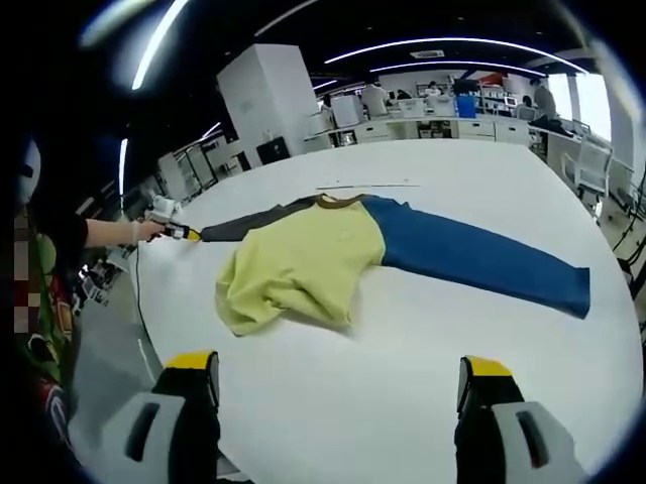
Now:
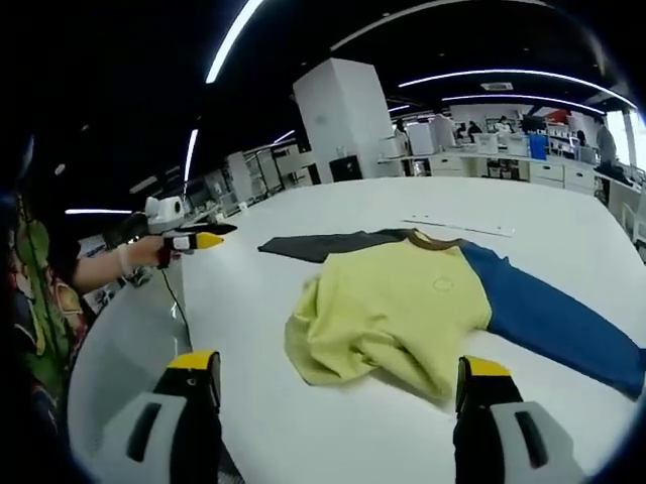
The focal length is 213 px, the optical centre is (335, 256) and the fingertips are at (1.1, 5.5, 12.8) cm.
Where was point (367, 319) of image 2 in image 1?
[277, 274]
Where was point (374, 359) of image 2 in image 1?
[282, 302]
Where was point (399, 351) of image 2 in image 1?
[299, 292]
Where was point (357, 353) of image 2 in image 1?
[267, 300]
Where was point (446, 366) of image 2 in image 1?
[338, 297]
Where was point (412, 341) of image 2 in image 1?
[308, 281]
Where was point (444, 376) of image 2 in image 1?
[336, 305]
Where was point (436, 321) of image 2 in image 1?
[333, 264]
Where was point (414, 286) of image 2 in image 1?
[317, 241]
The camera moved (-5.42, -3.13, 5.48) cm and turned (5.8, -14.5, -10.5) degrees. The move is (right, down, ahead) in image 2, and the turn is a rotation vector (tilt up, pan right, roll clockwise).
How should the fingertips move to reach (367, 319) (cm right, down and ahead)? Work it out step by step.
In image 1: (277, 274)
Lens distortion: too large to triangulate
Depth ≈ 25.8 cm
Right of the camera ≈ 4.0 cm
Down from the camera ≈ 7.9 cm
From the fingertips = (right, down, depth) - fingertips = (4.0, 7.9, 25.8) - (1.1, 5.5, 12.8) = (2.9, 2.4, 13.0) cm
Between the fingers? no
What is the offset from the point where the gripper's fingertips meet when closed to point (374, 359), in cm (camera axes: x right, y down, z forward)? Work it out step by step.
In image 1: (282, 302)
Lens distortion: too large to triangulate
Depth ≈ 19.3 cm
Right of the camera ≈ 3.9 cm
Down from the camera ≈ 10.3 cm
From the fingertips = (right, down, depth) - fingertips = (3.9, 10.3, 19.3) - (1.1, 5.5, 12.8) = (2.8, 4.8, 6.5) cm
Between the fingers? no
